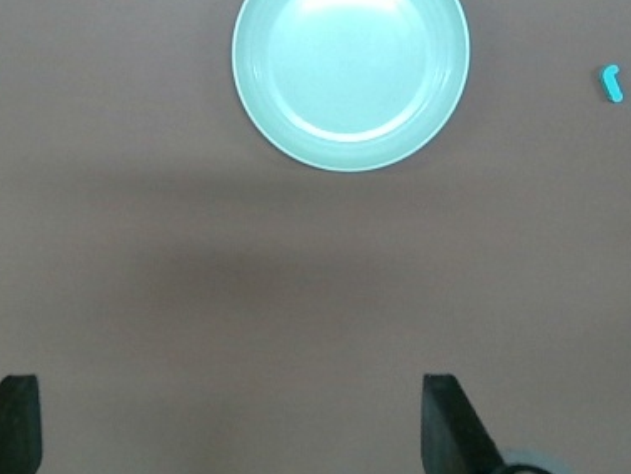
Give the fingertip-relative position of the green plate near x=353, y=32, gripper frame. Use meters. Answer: 0.077 metres right; 0.123 metres up; 0.403 metres forward.
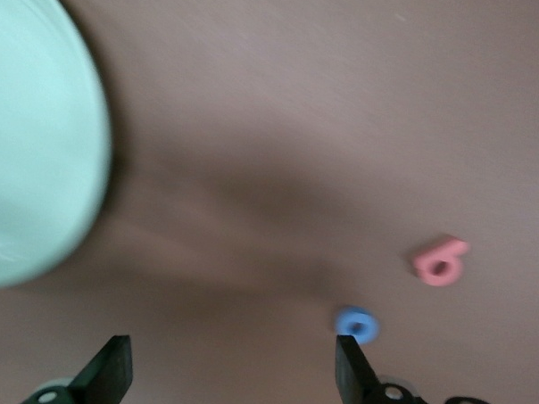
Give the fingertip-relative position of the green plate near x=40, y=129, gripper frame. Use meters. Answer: 0.116 metres left; 0.107 metres up; 0.046 metres forward.
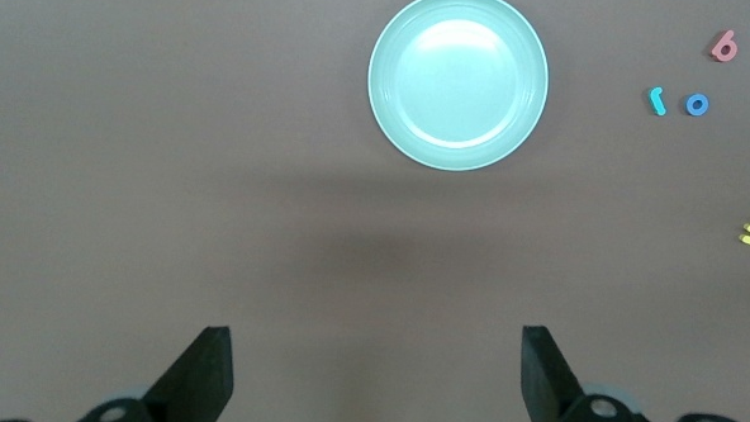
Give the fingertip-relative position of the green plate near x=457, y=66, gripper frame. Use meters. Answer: 0.064 metres right; 0.123 metres up; 0.403 metres forward.
